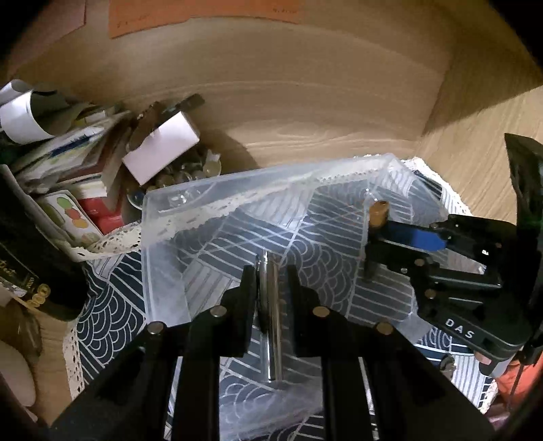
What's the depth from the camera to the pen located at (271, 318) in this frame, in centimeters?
9.8
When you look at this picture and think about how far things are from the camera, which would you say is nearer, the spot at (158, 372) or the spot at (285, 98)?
spot at (158, 372)
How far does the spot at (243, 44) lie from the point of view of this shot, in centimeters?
16.2
